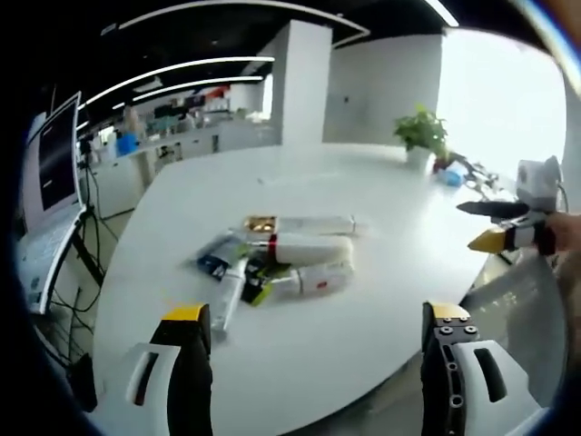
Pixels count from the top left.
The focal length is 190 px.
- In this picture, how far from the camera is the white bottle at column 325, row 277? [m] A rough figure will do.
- 0.26 m
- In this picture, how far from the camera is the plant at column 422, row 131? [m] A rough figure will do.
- 0.80 m
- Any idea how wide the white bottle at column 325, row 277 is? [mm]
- 37 mm
